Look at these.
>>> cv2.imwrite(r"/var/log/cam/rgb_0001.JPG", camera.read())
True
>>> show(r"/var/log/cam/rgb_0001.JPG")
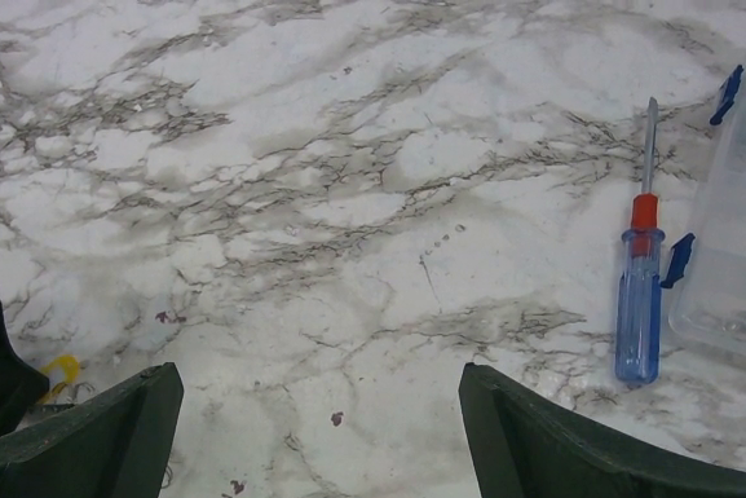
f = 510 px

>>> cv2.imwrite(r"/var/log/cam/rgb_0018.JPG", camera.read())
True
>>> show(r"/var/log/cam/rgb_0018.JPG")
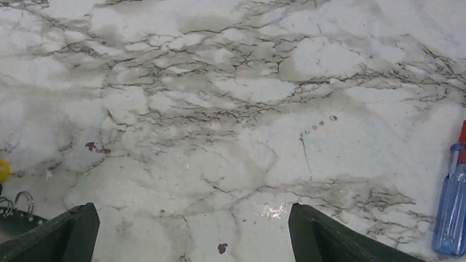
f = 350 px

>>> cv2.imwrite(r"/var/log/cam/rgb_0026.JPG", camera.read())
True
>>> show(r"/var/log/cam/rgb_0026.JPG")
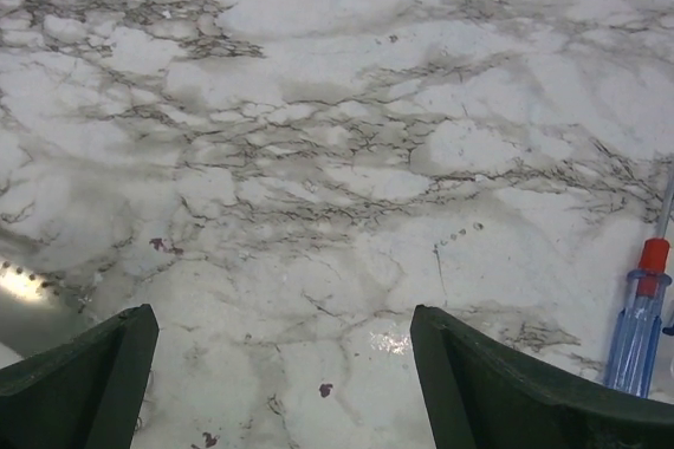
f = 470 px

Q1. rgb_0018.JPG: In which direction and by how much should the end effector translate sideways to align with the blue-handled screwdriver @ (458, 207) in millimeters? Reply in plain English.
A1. That's 212 mm right.

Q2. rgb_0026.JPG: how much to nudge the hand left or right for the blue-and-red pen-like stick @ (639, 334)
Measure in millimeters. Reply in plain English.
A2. I'd say 220 mm right.

